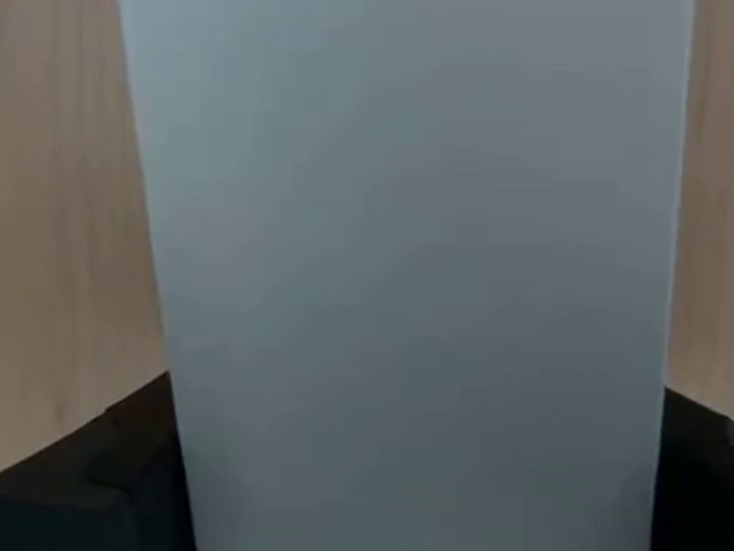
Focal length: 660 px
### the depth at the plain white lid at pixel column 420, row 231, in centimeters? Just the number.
6

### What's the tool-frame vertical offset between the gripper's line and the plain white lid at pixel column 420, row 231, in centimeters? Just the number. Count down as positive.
-4

